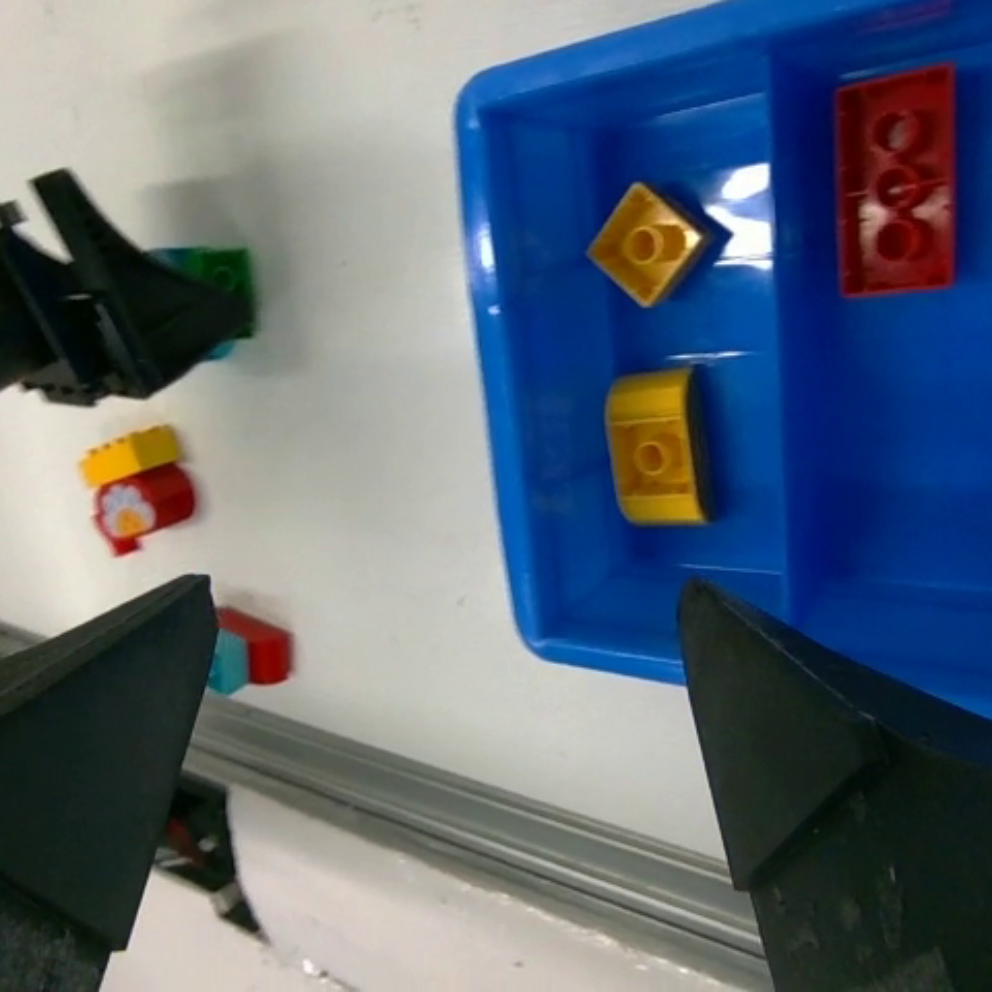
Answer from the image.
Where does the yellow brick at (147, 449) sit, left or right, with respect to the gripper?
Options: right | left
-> left
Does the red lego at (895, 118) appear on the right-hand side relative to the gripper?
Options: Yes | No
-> Yes
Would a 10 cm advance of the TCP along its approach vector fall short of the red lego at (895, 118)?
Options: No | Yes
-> Yes
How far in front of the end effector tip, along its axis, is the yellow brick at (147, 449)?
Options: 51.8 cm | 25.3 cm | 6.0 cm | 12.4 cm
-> 25.3 cm
